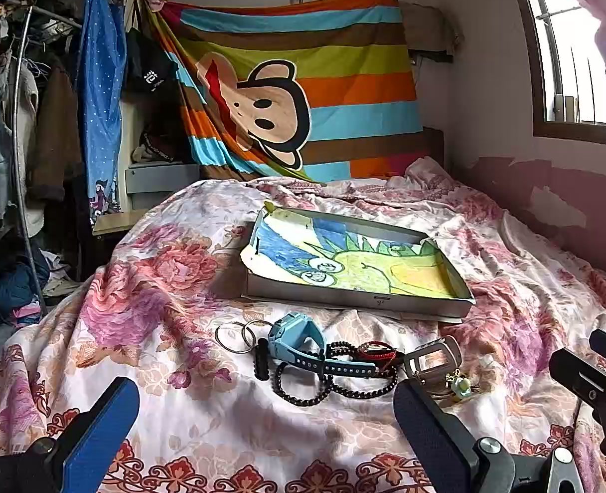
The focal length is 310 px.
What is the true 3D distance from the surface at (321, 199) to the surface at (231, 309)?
Roughly 99.8 centimeters.

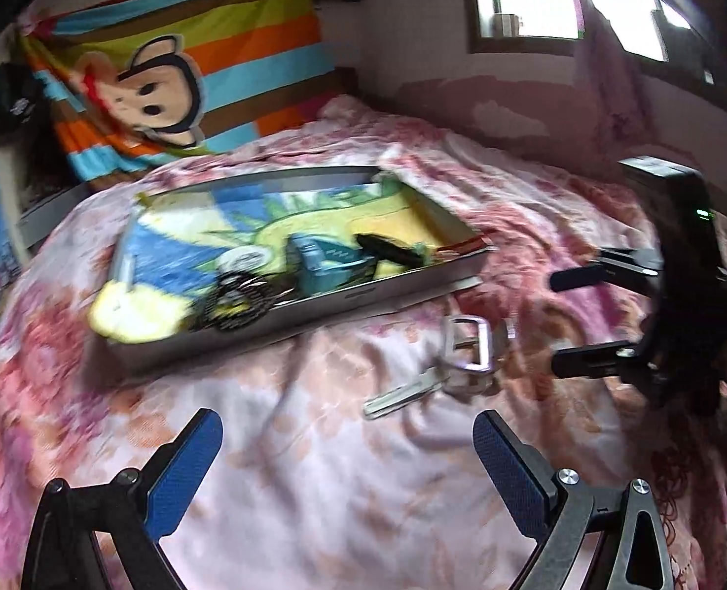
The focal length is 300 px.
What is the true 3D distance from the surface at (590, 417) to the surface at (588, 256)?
Roughly 25.4 centimeters.

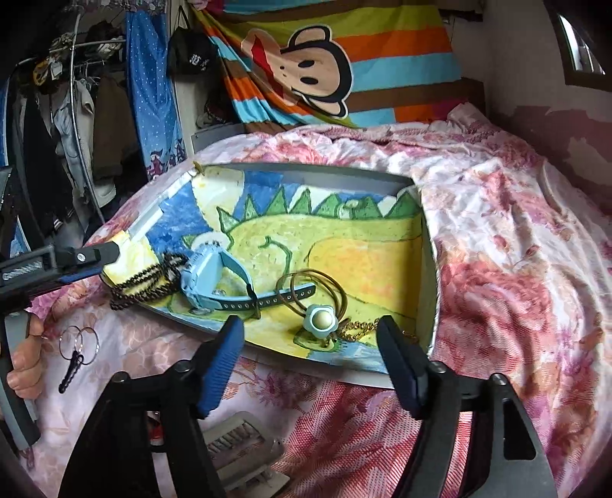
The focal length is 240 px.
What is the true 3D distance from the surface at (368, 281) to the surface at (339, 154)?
Roughly 66.0 centimeters.

